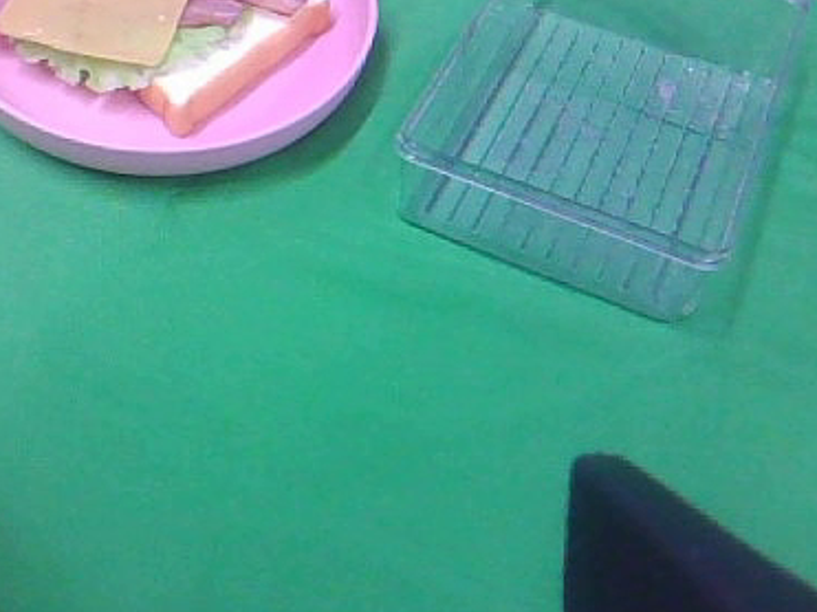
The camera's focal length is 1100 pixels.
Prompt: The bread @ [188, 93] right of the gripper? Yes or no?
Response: No.

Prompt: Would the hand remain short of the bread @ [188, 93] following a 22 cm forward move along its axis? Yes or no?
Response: Yes.

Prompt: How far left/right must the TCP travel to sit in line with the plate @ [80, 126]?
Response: 7.2 cm left.

